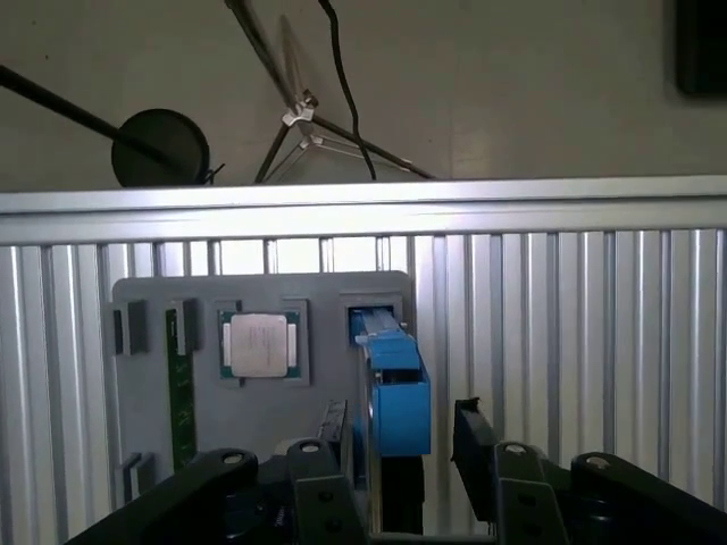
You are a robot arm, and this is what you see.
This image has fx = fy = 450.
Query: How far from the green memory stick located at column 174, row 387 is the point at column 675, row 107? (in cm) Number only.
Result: 133.1
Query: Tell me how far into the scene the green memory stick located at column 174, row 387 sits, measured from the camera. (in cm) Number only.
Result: 28.4
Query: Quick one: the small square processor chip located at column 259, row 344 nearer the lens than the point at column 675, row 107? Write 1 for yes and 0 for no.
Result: 1
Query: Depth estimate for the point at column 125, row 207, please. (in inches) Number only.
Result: 12.2
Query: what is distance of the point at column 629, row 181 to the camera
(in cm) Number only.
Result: 30.9
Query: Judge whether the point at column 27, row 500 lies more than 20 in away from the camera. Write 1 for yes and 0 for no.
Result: 0
